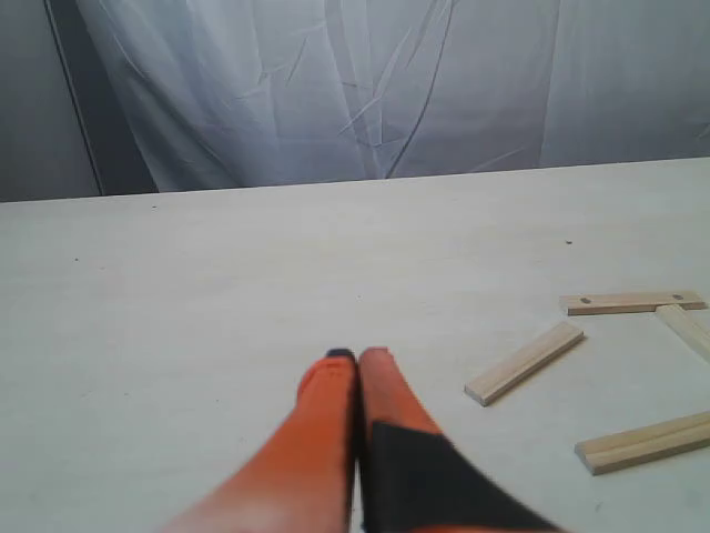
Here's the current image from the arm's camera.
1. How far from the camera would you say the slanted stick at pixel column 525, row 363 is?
38.7 cm
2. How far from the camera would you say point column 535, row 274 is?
49.2 cm
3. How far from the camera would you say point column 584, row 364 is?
39.0 cm
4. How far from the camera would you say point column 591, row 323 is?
43.1 cm
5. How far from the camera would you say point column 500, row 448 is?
32.9 cm
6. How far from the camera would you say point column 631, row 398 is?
36.1 cm
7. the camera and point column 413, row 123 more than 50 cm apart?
Yes
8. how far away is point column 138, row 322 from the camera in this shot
45.0 cm
